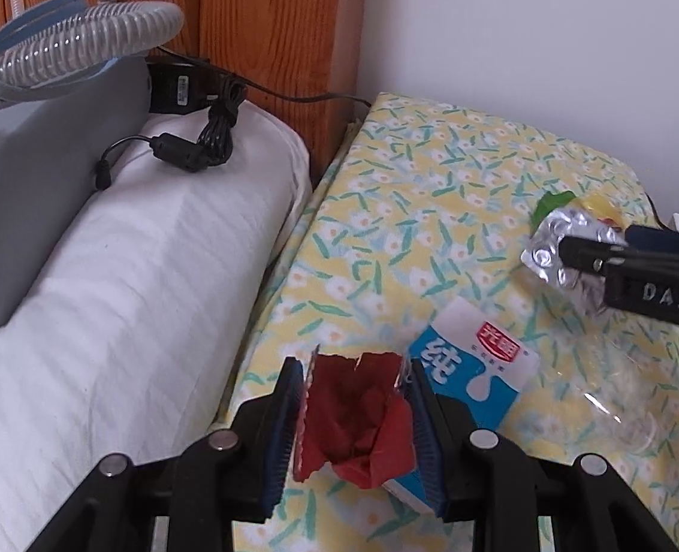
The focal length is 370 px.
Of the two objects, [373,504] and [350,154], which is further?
[350,154]

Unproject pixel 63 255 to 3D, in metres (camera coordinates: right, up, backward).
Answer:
(-0.183, 0.015, -0.195)

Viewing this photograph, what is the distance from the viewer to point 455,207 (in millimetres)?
307

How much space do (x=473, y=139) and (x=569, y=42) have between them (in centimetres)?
20.6

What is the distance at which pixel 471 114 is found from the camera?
1.341 feet

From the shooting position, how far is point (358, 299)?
245 millimetres

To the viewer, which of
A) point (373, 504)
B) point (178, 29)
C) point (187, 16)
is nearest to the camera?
point (178, 29)

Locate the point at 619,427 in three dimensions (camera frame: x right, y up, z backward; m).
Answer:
(0.199, -0.107, -0.190)

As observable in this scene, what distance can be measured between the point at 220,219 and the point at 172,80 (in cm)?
16.5

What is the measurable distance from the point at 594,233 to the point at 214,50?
358 mm

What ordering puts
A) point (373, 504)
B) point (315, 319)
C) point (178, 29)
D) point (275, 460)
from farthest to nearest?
point (315, 319)
point (373, 504)
point (178, 29)
point (275, 460)

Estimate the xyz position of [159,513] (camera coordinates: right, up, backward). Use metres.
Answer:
(-0.042, -0.054, -0.064)

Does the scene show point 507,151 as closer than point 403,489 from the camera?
No

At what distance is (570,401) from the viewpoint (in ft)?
0.673

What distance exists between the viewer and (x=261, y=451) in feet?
0.250

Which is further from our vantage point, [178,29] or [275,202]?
[275,202]

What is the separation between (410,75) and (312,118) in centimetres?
18.7

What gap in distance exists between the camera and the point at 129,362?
167 mm

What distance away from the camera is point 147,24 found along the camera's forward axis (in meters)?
0.122

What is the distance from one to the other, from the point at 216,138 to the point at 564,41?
431 mm

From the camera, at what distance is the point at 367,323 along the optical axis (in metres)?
0.235

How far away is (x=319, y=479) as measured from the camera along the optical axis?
175mm

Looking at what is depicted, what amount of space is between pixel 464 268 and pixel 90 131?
11.84 inches
